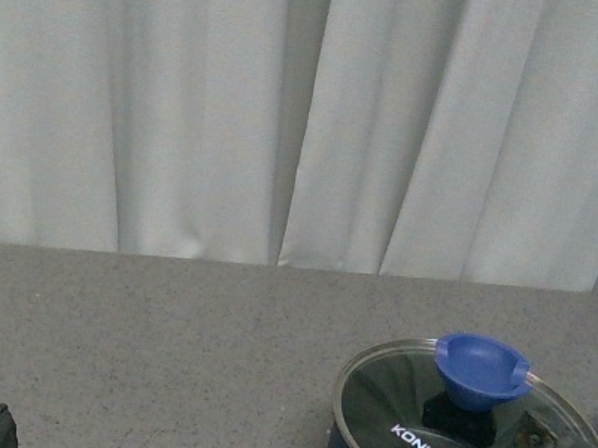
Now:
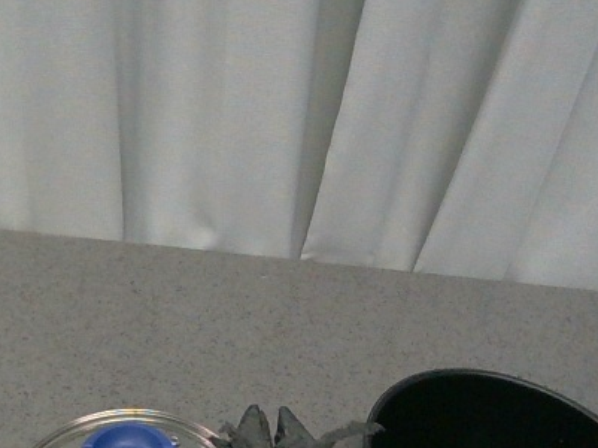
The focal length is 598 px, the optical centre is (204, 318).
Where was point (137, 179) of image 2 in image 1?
[130, 196]
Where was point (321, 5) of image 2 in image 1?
[286, 42]
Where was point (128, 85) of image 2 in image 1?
[121, 114]
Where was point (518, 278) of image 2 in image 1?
[473, 278]
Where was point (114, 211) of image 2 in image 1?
[109, 225]
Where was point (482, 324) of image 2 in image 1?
[439, 317]
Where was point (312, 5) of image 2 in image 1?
[278, 43]
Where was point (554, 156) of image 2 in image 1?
[494, 168]
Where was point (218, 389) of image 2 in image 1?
[204, 373]
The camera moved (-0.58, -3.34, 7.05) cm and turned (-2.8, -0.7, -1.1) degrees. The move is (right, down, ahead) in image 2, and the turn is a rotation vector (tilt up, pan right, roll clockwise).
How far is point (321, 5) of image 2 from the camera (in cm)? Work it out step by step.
Same point in image 1: (286, 42)
Lens distortion: small
Corrected for the turn = (286, 42) rotated by (2.8, 0.7, 1.1) degrees = (301, 7)
Shift in x = 301 − 321 = -20 px
Pixels from centre = 301 − 204 = 97 px
Depth = (focal length × move right − pixels from centre × move ahead) / shift = (598 × (-0.58) − 97 × 7.05) / (-20) = (-346.84 − 683.85) / (-20) = -1030.69 / (-20) = 51.5 cm
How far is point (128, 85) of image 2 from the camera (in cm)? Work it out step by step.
Same point in image 1: (121, 114)
Lens distortion: small
Corrected for the turn = (121, 114) rotated by (2.8, 0.7, 1.1) degrees = (131, 80)
Shift in y = 80 − 85 = -5 px, too small to triangulate
Depth by eye ≈ 56.7 cm
